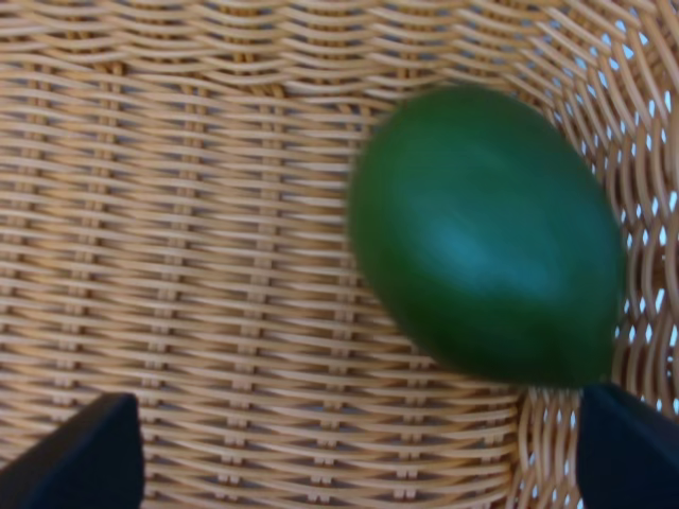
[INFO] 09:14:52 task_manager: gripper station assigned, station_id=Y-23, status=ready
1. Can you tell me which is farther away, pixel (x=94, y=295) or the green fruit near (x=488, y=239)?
Pixel (x=94, y=295) is further away.
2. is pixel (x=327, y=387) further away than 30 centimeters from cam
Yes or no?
No
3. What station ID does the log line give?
Y-23
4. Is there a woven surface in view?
Yes, a woven wicker surface is in view.
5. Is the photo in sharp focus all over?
No, parts are blurry
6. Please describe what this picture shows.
A smooth, dark green, rounded object sits on a tan woven wicker surface, with two blurry dark gripper tips at the bottom corners.
